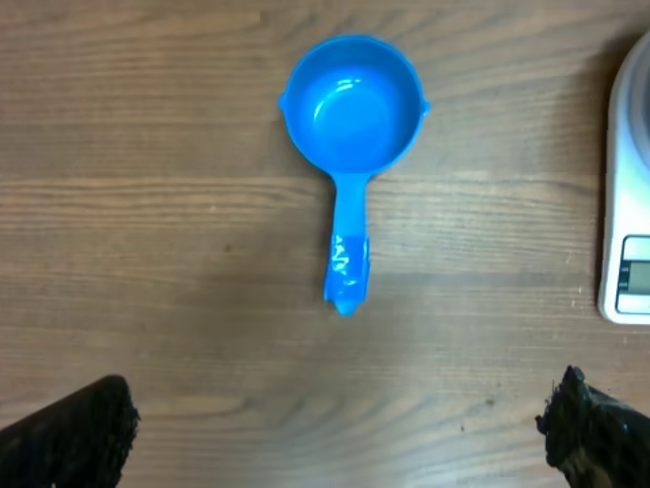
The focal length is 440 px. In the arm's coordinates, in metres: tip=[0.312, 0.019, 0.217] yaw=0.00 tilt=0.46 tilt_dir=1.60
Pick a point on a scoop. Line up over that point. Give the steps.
Scoop: at (355, 110)
Where the gripper would land: (351, 301)
Gap right in the image ~ 0.001 m
Gap up in the image ~ 0.131 m
Image right, in the arm's axes = (cos(yaw), sin(yaw)) = (cos(0.00), sin(0.00)) = (1.000, 0.000)
Image up, in the arm's axes = (-sin(yaw), cos(yaw)) = (0.000, 1.000)
Move = gap right * image right + gap up * image up = 0.001 * (1.000, 0.000) + 0.131 * (0.000, 1.000) = (0.001, 0.131) m
Target = tip + move = (0.312, 0.019) + (0.001, 0.131) = (0.313, 0.150) m
Length of the move = sqrt(0.001**2 + 0.131**2) = 0.131 m
Lined up already (within 0.02 m)? 0.131 >= 0.02, so no
